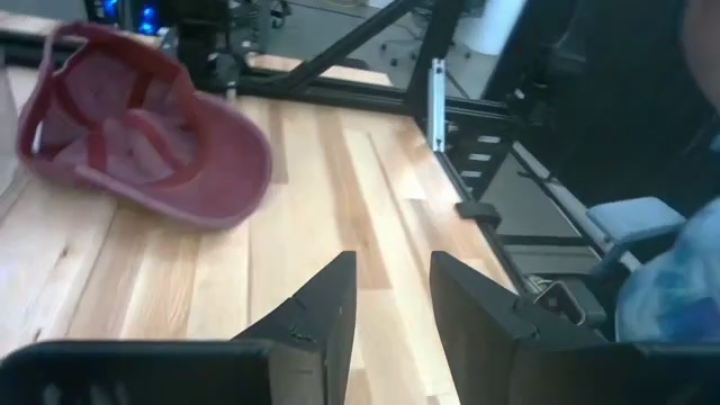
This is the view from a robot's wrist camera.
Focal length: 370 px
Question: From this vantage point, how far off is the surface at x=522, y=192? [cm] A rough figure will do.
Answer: The camera sees the surface at x=522, y=192 at a depth of 222 cm.

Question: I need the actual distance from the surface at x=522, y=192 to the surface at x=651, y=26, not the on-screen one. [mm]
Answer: The direct distance between the surface at x=522, y=192 and the surface at x=651, y=26 works out to 1027 mm.

